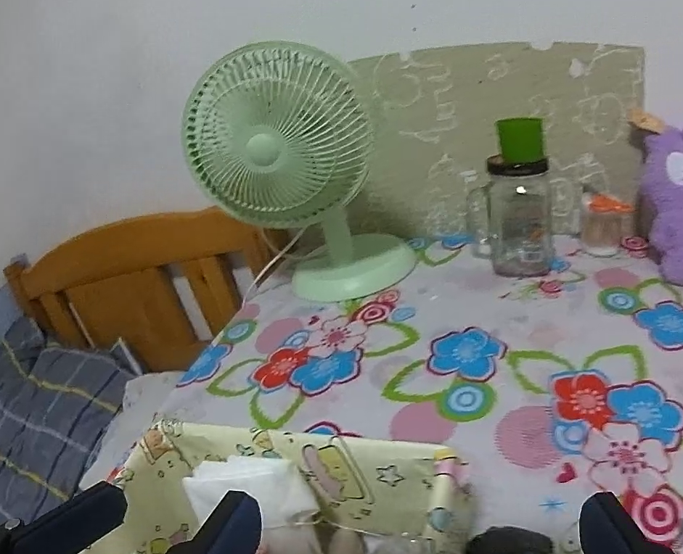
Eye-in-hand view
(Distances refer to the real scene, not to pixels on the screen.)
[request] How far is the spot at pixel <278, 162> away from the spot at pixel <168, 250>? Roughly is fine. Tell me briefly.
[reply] Estimated: 0.46 m.
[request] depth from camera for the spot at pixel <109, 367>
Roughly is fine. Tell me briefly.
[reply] Roughly 0.92 m from the viewpoint.
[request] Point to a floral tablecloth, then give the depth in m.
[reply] <493, 380>, 0.36 m
